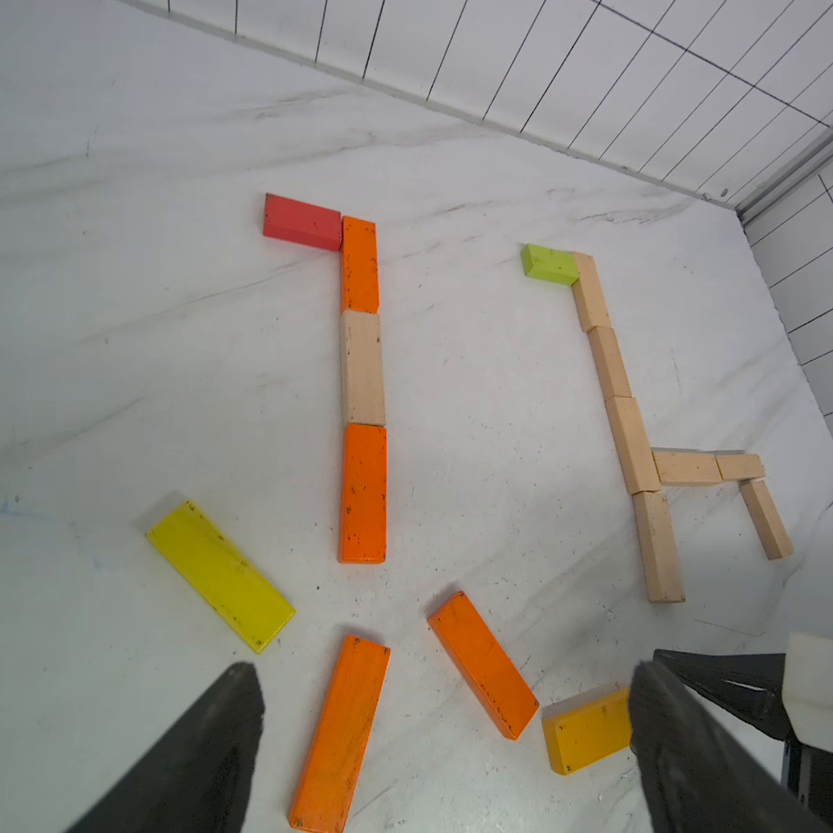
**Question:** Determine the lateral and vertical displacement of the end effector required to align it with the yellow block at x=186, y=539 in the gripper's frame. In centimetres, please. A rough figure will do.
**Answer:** In the end effector's frame, pointing the fingers straight at the yellow block at x=186, y=539 calls for a shift of 14 centimetres to the left and 9 centimetres down.

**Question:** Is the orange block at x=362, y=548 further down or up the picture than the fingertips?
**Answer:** The orange block at x=362, y=548 is further up in the picture.

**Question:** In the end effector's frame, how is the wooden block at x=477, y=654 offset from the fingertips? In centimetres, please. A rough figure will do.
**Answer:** The gripper should go 3 centimetres to the right, 18 centimetres down and 15 centimetres forward.

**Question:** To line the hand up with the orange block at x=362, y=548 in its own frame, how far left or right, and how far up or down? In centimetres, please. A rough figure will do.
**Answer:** The in-plane displacement from the gripper axis to the orange block at x=362, y=548 amounts to 5 centimetres to the left and 12 centimetres down.

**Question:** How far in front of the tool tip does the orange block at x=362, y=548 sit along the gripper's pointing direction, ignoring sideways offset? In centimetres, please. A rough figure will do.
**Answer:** 17 centimetres along the approach axis.

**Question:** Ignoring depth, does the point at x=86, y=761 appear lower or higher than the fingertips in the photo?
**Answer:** The point at x=86, y=761 is lower in the photo.

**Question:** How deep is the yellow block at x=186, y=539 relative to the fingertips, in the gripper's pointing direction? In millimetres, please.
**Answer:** Something like 144 millimetres.

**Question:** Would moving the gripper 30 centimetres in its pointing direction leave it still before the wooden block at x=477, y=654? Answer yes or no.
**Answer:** No

